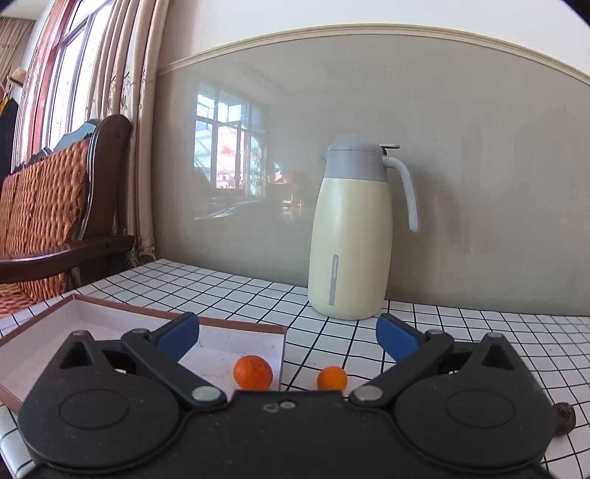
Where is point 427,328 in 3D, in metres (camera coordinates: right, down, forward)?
(0.223, 0.125, 0.385)

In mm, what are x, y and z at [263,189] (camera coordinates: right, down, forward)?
(-53, -132, 590)

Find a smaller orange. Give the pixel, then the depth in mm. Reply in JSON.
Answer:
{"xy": [332, 378], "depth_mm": 251}

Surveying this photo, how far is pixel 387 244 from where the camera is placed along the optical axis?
0.41 metres

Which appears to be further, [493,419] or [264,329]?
[264,329]

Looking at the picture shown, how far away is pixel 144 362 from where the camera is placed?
6.6cm

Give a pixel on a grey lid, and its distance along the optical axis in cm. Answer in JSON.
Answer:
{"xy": [355, 163], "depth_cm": 37.8}

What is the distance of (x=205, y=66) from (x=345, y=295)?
65.3cm

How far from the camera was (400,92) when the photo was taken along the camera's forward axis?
1.445 ft

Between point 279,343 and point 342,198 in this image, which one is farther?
point 342,198

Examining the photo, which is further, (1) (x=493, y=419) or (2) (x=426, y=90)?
(2) (x=426, y=90)

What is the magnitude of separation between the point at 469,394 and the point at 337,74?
58.6 cm

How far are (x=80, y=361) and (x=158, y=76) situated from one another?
86.2 cm

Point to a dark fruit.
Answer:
(564, 424)

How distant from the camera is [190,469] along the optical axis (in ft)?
0.11

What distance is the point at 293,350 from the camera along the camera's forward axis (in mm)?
341

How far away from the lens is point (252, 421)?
0.05 m

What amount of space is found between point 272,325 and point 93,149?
641 millimetres

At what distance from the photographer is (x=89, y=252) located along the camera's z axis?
523 millimetres

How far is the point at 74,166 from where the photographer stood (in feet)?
1.89
